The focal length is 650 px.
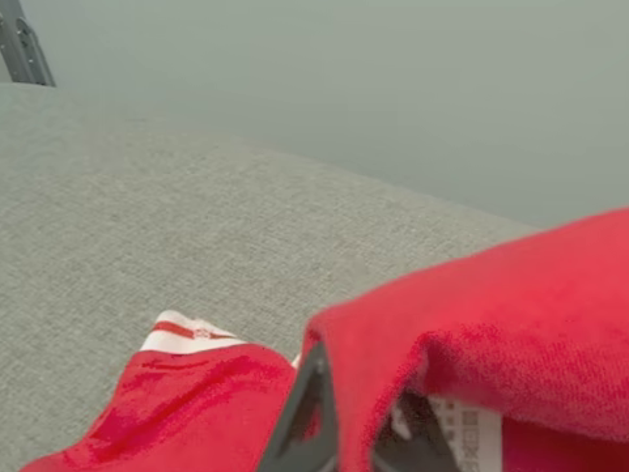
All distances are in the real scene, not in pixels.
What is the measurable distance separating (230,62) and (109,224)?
1.513 feet

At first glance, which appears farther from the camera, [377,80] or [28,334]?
[377,80]

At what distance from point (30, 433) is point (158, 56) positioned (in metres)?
0.657

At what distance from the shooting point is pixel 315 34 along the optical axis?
64.2 cm

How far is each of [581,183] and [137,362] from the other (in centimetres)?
46.9

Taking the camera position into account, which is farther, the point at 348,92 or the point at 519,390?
the point at 348,92

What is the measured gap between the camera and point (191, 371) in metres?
0.190

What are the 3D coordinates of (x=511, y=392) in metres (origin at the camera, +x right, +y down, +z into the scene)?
(0.026, 0.021, 0.083)

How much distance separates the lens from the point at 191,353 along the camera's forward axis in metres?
0.196

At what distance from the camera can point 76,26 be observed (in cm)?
86.5

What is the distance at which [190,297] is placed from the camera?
26.1cm

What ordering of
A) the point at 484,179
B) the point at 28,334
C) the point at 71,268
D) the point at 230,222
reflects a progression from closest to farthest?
the point at 28,334 → the point at 71,268 → the point at 230,222 → the point at 484,179

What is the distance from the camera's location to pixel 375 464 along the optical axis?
0.247 feet

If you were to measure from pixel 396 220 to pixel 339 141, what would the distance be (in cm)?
40.2

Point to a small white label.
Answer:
(471, 446)

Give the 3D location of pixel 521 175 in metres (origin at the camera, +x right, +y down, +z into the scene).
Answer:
(0.188, -0.054, 0.589)

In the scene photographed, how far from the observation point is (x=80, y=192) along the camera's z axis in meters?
0.335

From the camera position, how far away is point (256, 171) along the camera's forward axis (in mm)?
347
